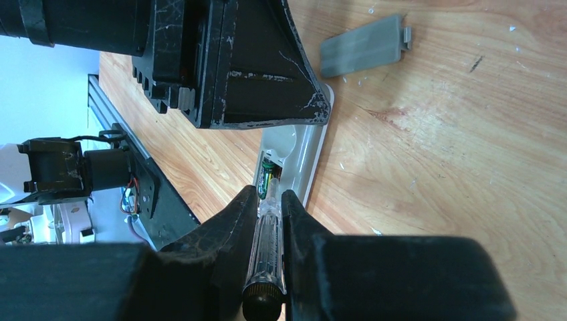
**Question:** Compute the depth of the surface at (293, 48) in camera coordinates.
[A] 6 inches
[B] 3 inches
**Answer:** A

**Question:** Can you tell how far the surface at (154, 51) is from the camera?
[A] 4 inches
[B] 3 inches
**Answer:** A

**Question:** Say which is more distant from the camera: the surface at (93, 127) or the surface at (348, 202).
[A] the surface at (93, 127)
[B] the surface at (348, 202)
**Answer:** A

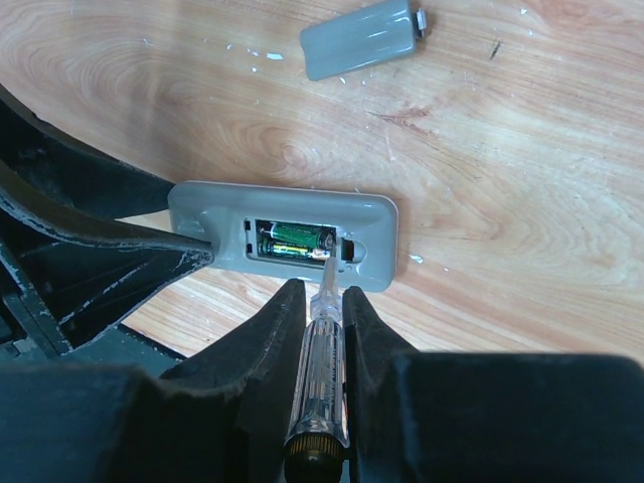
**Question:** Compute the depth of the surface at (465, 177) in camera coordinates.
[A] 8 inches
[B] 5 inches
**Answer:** A

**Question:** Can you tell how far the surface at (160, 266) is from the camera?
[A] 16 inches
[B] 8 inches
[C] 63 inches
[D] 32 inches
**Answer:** B

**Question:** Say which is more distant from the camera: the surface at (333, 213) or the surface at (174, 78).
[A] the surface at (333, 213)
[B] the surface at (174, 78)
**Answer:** B

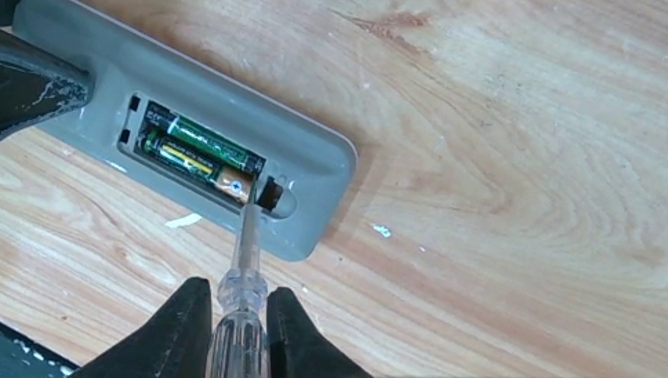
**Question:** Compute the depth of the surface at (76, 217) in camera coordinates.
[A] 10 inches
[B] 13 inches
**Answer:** A

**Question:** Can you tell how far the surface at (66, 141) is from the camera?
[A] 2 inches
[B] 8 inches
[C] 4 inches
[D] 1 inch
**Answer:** B

